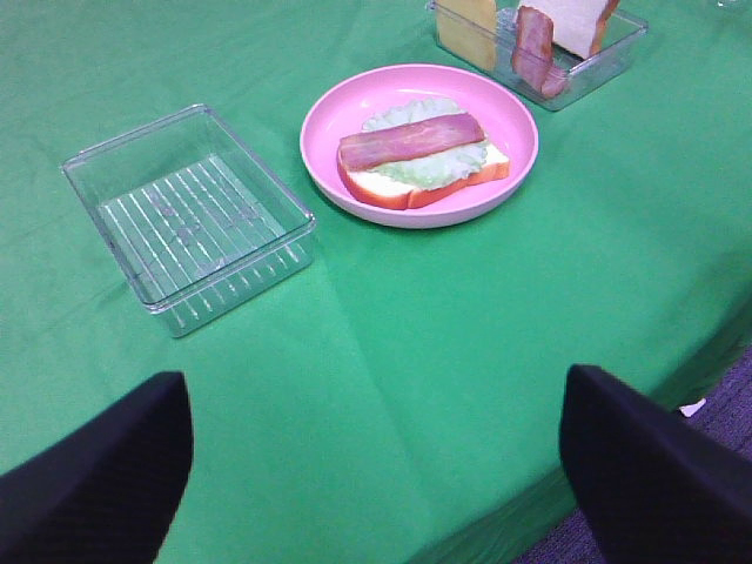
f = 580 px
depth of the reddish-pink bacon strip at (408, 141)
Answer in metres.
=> 0.511 metres
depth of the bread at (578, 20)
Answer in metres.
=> 0.616 metres
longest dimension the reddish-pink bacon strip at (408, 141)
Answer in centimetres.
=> 12.7 centimetres
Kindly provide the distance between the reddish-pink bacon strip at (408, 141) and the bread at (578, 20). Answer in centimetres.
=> 25.9 centimetres
